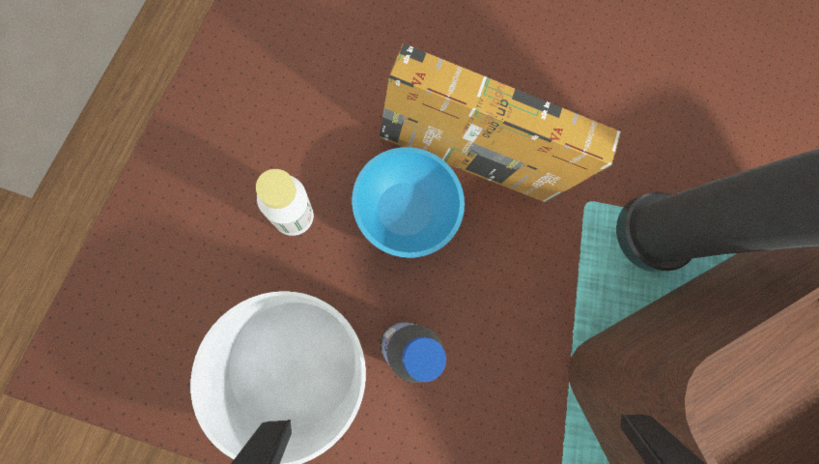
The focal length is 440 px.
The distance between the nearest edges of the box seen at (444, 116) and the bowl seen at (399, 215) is 1 centimeter.
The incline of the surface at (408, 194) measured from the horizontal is 0 degrees.
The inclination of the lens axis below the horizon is 78 degrees.
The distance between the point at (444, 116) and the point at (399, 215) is 12 centimeters.
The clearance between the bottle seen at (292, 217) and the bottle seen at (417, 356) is 13 centimeters.
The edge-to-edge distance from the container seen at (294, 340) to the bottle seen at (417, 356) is 2 centimeters.
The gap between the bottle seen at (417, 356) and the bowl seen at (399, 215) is 6 centimeters.
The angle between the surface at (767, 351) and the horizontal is 0 degrees.
